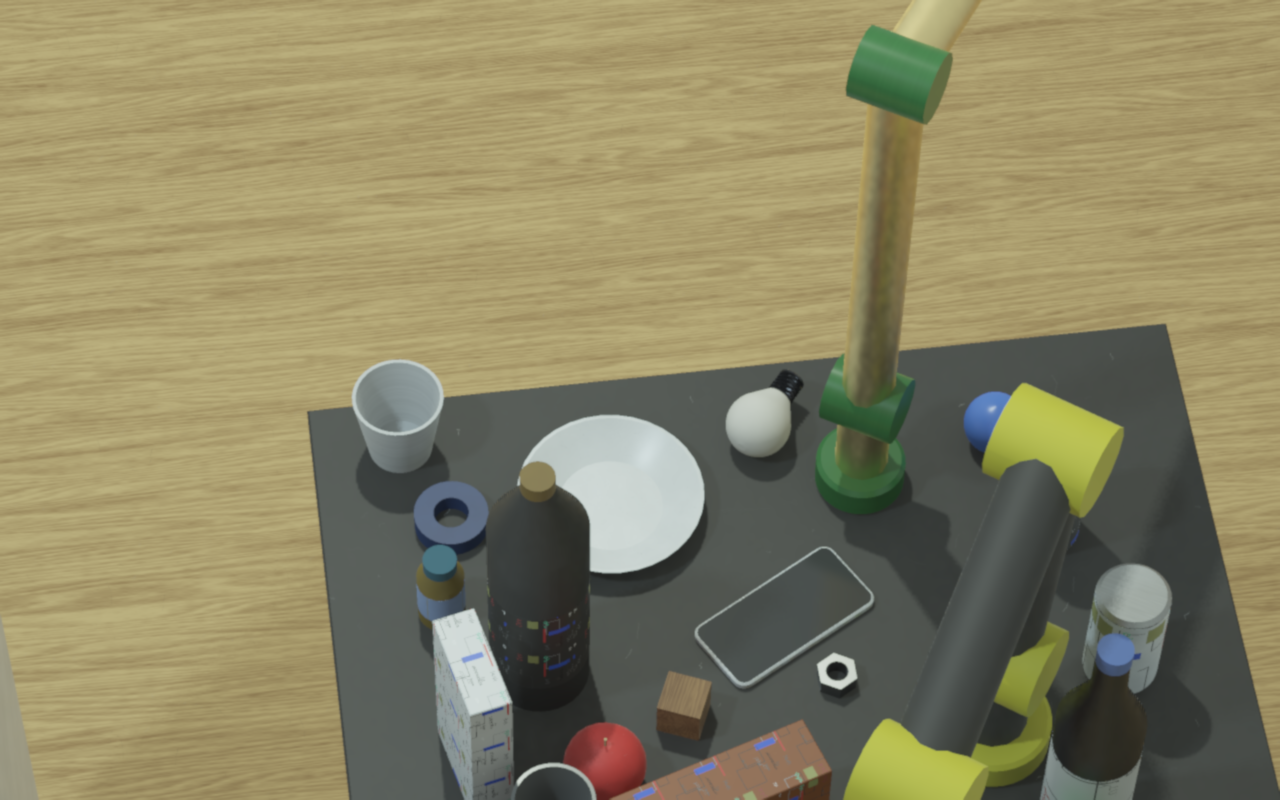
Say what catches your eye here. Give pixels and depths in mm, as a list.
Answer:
- phone (784, 617): 3904 mm
- bottle (440, 585): 3845 mm

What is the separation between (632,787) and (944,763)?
443 mm

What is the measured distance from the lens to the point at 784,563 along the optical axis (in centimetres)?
394.5

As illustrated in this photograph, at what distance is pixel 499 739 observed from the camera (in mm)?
3688

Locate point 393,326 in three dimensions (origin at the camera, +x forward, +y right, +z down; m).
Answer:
(5.031, -0.282, -0.084)

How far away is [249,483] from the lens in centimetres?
490.9

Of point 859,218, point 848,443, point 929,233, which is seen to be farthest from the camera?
point 929,233

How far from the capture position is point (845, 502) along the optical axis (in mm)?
3959

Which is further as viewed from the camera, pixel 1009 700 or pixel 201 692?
pixel 201 692

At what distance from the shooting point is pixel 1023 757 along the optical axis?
3797 millimetres

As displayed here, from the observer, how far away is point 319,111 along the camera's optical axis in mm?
5203

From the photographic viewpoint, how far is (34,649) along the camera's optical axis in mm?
4785

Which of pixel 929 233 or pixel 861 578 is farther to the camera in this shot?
pixel 929 233

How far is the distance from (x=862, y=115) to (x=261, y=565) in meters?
0.93

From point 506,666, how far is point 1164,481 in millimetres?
641

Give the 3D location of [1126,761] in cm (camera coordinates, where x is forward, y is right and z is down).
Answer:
(363.6, 40.2, 29.9)

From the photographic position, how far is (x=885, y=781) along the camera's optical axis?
11.156 feet

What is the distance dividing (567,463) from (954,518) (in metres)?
0.35
